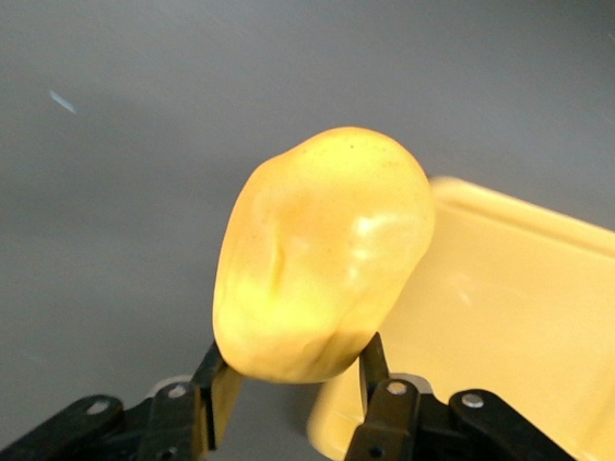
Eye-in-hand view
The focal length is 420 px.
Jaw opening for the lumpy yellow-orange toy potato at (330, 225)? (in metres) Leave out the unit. 0.056
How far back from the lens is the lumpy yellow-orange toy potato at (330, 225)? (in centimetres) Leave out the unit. 11.5
